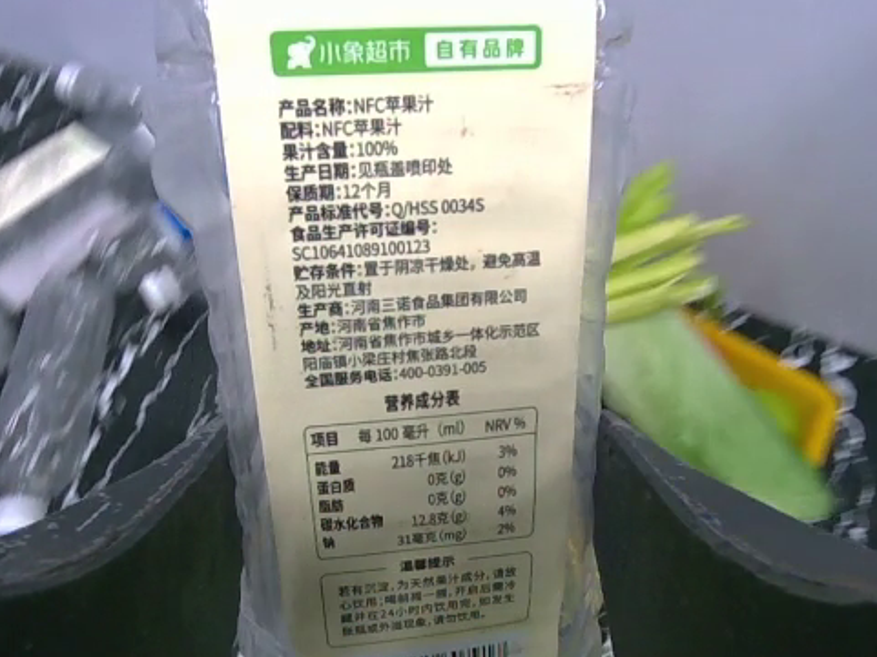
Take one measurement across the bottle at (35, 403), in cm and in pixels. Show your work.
True size: about 6.8 cm
Endpoints: (2, 396), (92, 417)
Size in pixels = sqrt((92 - 2)^2 + (417 - 396)^2) = 92 px
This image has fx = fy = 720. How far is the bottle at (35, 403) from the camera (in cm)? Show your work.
Depth = focal length * true size / size in pixels = 720 * 6.8 / 92 = 53.2 cm
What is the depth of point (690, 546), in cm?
8.5
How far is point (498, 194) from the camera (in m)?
0.11
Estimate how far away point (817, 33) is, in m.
0.46
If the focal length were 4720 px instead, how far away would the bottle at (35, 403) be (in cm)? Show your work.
Depth = focal length * true size / size in pixels = 4720 * 6.8 / 92 = 348.9 cm
